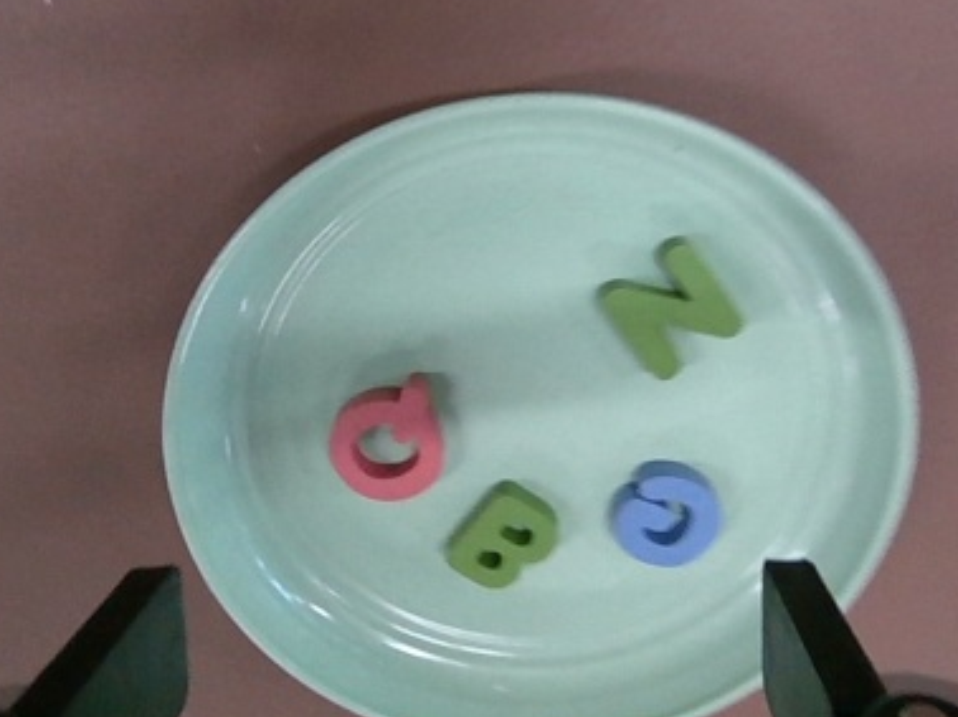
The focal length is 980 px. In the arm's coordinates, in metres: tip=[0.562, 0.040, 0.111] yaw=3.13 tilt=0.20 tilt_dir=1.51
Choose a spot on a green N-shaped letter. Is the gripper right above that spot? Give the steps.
Green N-shaped letter: pixel (698, 305)
Going straight down, the gripper lands at: (498, 314)
Gap right in the picture ≈ 0.054 m
Gap up in the picture ≈ 0.005 m
Picture right, in the arm's axes = (cos(yaw), sin(yaw)) = (cos(3.13), sin(3.13)) = (-1.000, 0.012)
Picture up, in the arm's axes = (-sin(yaw), cos(yaw)) = (-0.012, -1.000)
Move = gap right × picture right + gap up × picture up = 0.054 × (-1.000, 0.012) + 0.005 × (-0.012, -1.000) = (-0.054, -0.004) m
Target = tip + move = (0.562, 0.040) + (-0.054, -0.004) = (0.508, 0.036) m
Length of the move = √((-0.054)² + (-0.004)²) = 0.054 m
Lined up (within 0.02 m)? 0.054 ≥ 0.02, so no
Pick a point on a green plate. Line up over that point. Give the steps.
Green plate: pixel (444, 249)
Going straight down, the gripper lands at: (498, 314)
Gap right in the picture ≈ -0.013 m
Gap up in the picture ≈ 0.020 m
Picture right, in the arm's axes = (cos(yaw), sin(yaw)) = (cos(3.13), sin(3.13)) = (-1.000, 0.012)
Picture up, in the arm's axes = (-sin(yaw), cos(yaw)) = (-0.012, -1.000)
Move = gap right × picture right + gap up × picture up = -0.013 × (-1.000, 0.012) + 0.020 × (-0.012, -1.000) = (0.013, -0.020) m
Target = tip + move = (0.562, 0.040) + (0.013, -0.020) = (0.575, 0.020) m
Length of the move = √(0.013² + (-0.020)²) = 0.024 m
Lined up before the move (within 0.02 m)? 0.024 ≥ 0.02, so no
